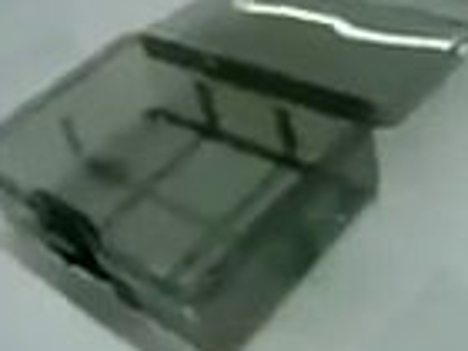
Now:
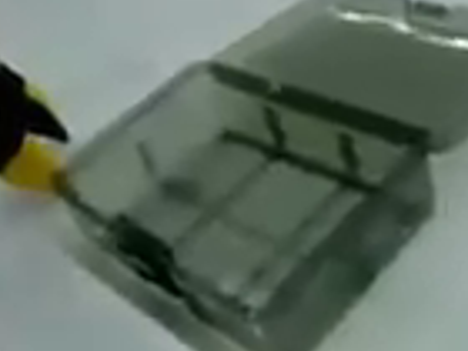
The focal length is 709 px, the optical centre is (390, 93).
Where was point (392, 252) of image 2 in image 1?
[334, 233]
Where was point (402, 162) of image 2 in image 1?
[345, 138]
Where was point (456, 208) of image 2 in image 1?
[402, 188]
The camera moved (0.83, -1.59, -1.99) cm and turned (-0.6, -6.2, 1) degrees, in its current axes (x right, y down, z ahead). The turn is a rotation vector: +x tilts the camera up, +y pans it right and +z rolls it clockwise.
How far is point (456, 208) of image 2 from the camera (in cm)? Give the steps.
Same point in image 1: (402, 188)
Lens distortion: small
Without the rotation = (402, 188) rotated by (0.6, 6.2, -1) degrees = (481, 180)
Parallax in y = 180 − 208 = -28 px
Pixels from centre = 180 − 93 = 87 px
Depth = (focal length × move down − pixels from centre × move ahead) / parallax = (709 × (-1.59) − 87 × (-1.99)) / (-28) = (-1127.31 − (-173.13)) / (-28) = -954.18 / (-28) = 34.1 cm
